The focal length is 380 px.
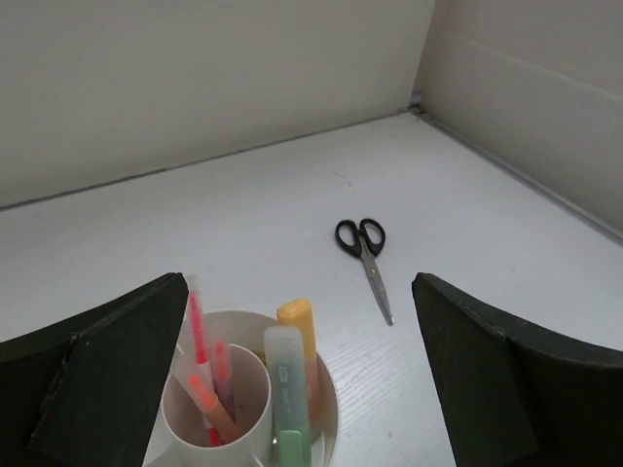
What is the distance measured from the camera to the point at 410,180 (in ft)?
1.947

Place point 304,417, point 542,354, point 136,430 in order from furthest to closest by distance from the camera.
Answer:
point 304,417 > point 136,430 > point 542,354

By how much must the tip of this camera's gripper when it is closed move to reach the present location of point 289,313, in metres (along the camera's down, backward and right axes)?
(0.029, -0.083, -0.009)

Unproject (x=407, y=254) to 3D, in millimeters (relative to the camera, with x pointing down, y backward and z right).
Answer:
(19, -475, 116)

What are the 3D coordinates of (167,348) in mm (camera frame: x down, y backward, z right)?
(38, -131, -51)

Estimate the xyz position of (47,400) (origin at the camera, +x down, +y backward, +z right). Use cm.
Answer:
(3.1, -7.3, -5.2)

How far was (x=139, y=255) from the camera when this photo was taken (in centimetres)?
44.1

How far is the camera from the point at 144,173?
57.8 centimetres

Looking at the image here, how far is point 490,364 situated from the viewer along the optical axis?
86mm

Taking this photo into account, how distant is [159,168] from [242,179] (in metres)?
0.135

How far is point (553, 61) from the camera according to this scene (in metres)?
0.578

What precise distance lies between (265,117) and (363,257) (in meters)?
0.310

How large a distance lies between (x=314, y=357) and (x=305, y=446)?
0.187 feet

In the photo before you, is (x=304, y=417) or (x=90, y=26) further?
(x=90, y=26)

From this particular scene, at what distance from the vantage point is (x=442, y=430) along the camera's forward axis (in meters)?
0.323

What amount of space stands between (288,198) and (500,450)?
47.3 cm

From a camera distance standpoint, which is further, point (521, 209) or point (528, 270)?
point (521, 209)

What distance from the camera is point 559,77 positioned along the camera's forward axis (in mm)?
579

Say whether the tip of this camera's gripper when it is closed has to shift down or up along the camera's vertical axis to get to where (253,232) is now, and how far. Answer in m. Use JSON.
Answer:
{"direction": "up", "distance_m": 0.025}

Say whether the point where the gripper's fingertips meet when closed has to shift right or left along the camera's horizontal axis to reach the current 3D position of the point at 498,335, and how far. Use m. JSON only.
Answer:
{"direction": "right", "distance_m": 0.047}

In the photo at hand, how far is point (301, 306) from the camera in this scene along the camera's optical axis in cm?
23.7

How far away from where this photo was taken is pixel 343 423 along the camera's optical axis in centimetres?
32.1

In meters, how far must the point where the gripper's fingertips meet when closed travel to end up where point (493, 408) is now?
0.082

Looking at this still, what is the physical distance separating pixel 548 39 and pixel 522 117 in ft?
0.393

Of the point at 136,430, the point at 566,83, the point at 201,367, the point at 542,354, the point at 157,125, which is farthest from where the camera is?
the point at 566,83

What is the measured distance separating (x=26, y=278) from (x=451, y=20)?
0.772 m
